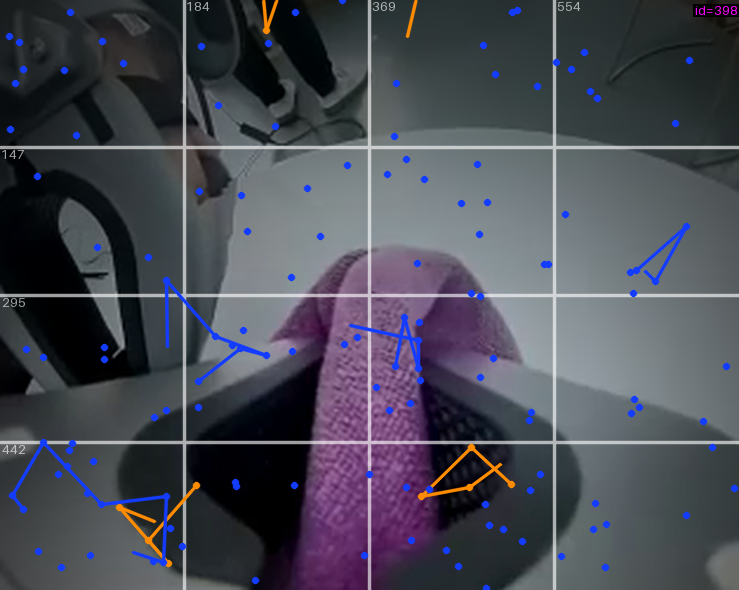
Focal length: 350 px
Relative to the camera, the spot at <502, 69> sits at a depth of 0.976 metres.
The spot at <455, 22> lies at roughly 1.132 metres from the camera.
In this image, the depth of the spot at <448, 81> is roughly 1.042 metres.
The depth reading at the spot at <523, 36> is 0.990 metres.
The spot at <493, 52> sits 1.016 metres from the camera.
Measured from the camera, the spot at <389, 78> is 1.147 metres away.
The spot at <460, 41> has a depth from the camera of 1.089 metres.
